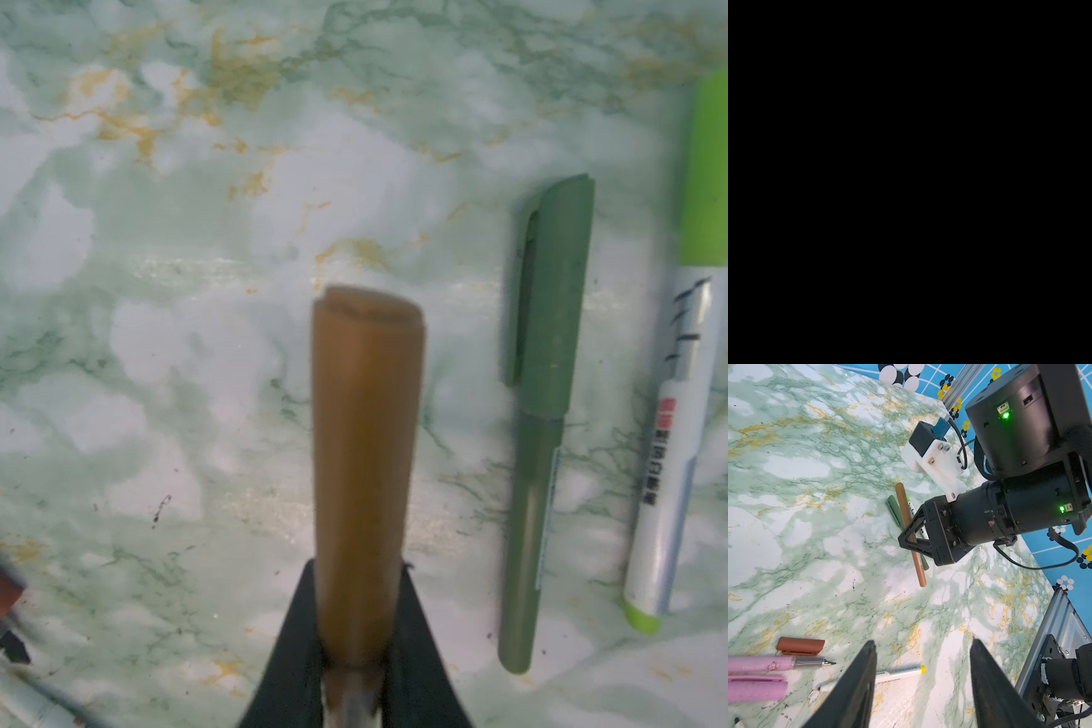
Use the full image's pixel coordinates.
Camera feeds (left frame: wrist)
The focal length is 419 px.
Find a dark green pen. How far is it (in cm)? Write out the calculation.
Location: (548, 398)
Edge pixels: (504, 667), (559, 180)
Size in the image = sqrt((559 - 504)^2 + (667 - 180)^2) = 490 px
True size ≈ 13.7 cm
Depth = focal length * true size / size in the image = 419 * 13.7 / 490 = 11.7 cm
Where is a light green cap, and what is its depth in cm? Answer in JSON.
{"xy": [721, 169], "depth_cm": 9.7}
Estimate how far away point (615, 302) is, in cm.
11.7
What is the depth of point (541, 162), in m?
0.113
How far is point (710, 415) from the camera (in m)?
0.118
